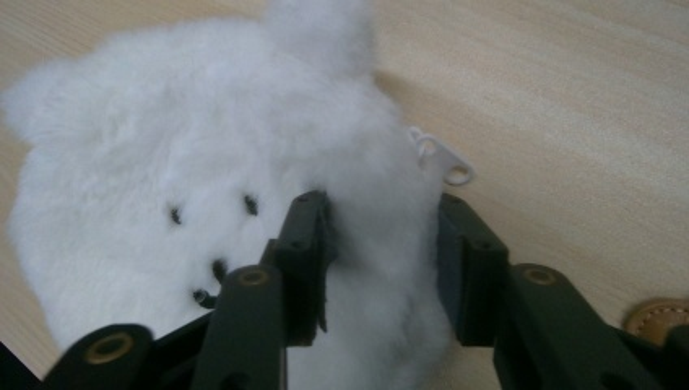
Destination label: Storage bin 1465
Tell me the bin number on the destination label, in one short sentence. The bin number on the destination label is 1465.
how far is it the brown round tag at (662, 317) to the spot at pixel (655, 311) 0.002 m
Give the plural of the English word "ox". oxen
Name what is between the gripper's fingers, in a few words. a fluffy white animal-face pouch
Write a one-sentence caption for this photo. A dark robotic gripper closes on a fluffy white pouch with a stitched animal face, lying on a pale wood-grain surface.
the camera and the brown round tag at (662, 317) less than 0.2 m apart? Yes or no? yes
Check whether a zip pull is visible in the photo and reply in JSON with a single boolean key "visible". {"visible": true}
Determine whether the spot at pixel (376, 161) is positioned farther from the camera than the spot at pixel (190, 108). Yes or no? no
